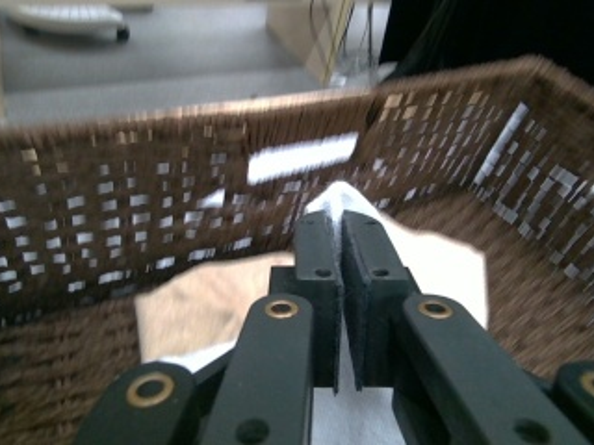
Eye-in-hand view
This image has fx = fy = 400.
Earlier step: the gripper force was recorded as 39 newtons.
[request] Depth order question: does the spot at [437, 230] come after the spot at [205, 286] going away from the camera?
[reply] Yes.
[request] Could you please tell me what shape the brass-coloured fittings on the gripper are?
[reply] Round, like rings
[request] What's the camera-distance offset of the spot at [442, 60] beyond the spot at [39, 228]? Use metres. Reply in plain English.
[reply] The extra depth of the spot at [442, 60] over the spot at [39, 228] is 1.226m.
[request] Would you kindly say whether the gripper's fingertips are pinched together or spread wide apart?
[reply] Pinched together
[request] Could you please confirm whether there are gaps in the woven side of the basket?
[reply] Yes, there are.
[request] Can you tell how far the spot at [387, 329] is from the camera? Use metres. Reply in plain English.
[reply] The z-distance from the camera to the spot at [387, 329] is 0.081m.
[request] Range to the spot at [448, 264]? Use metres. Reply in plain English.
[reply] Relative to the camera, the spot at [448, 264] sits at a depth of 0.276m.
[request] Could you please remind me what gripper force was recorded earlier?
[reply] The recorded gripper force was 39 newtons.
